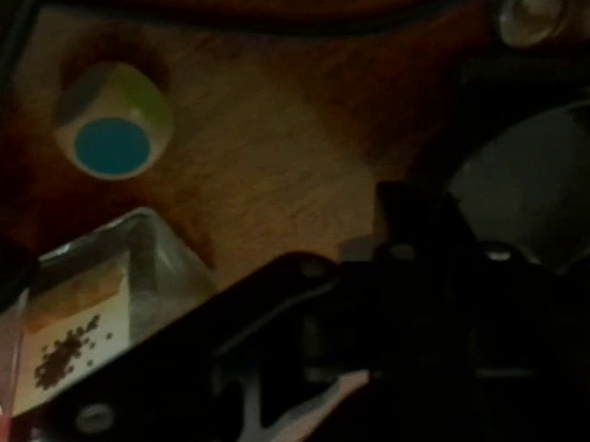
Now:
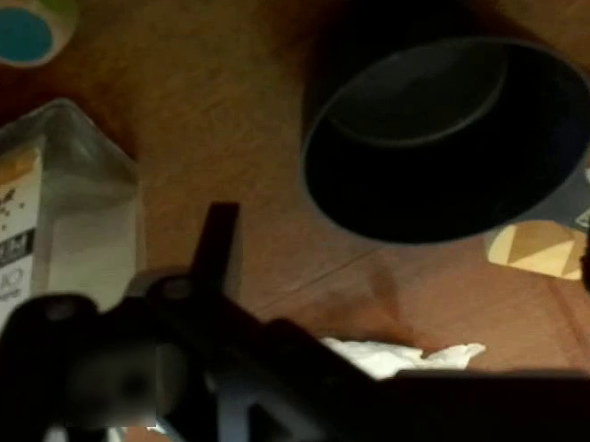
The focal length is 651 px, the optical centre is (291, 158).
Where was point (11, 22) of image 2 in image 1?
[108, 134]
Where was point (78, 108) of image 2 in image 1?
[159, 217]
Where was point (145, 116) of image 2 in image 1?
[228, 223]
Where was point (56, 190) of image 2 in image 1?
[142, 315]
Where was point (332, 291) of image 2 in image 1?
hidden
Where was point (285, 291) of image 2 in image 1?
hidden
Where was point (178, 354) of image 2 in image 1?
on the gripper
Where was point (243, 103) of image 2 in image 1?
[333, 206]
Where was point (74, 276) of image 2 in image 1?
hidden
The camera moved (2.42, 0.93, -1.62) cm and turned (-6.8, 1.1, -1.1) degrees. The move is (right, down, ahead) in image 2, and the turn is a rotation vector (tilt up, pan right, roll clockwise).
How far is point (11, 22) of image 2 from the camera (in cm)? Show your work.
In image 1: (108, 134)
Lens distortion: small
Corrected for the turn = (108, 134) rotated by (6.8, -1.1, 1.1) degrees = (93, 52)
Parallax in x = 93 - 11 = 82 px
Pixels from centre = 93 - 291 = -198 px
Depth = (focal length · move right - pixels from centre · move ahead) / parallax = (651 · 2.42 - (-198) · (-1.62)) / 82 = (1575.42 - 320.76) / 82 = 1254.66 / 82 = 15.3 cm
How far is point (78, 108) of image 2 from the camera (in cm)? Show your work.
In image 1: (159, 217)
Lens distortion: small
Corrected for the turn = (159, 217) rotated by (6.8, -1.1, 1.1) degrees = (146, 137)
Parallax in x = 146 - 78 = 68 px
Pixels from centre = 146 - 291 = -145 px
Depth = (focal length · move right - pixels from centre · move ahead) / parallax = (651 · 2.42 - (-145) · (-1.62)) / 68 = (1575.42 - 234.9) / 68 = 1340.52 / 68 = 19.7 cm
